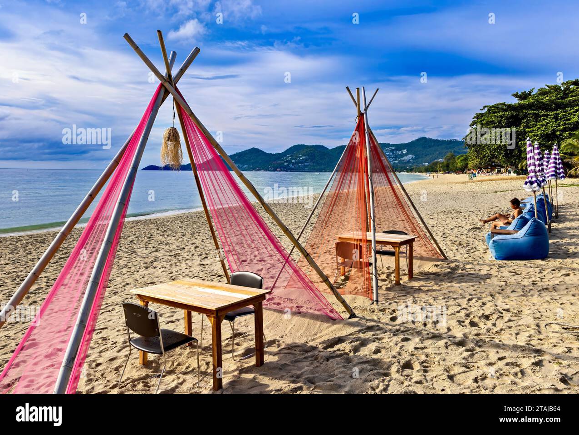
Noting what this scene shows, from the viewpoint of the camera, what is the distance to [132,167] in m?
3.56

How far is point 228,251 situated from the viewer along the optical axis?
5.31 m

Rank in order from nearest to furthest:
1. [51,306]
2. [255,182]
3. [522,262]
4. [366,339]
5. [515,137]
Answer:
[51,306], [366,339], [522,262], [515,137], [255,182]

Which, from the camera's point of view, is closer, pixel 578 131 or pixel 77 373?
pixel 77 373

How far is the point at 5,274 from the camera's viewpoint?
8276 mm

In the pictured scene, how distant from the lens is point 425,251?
7.48 meters

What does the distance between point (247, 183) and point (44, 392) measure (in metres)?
2.69

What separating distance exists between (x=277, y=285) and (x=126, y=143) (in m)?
2.87

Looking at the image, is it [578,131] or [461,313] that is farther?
[578,131]

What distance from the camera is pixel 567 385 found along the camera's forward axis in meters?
3.10

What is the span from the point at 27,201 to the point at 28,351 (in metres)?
34.3

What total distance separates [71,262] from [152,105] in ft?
5.60

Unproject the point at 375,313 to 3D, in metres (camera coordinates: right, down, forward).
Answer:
(1.09, 1.21, 5.02)

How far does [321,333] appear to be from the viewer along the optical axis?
4.50 meters

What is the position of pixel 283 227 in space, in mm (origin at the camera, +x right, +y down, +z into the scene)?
(-66, 110, 4590)

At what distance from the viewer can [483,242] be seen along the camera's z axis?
29.8ft

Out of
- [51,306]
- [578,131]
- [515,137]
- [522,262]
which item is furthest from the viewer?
[515,137]

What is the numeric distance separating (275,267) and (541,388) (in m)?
4.17

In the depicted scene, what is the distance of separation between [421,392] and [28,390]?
124 inches

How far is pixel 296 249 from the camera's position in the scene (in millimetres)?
8165

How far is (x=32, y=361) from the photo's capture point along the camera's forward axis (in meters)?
3.76

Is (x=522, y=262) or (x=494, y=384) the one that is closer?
(x=494, y=384)
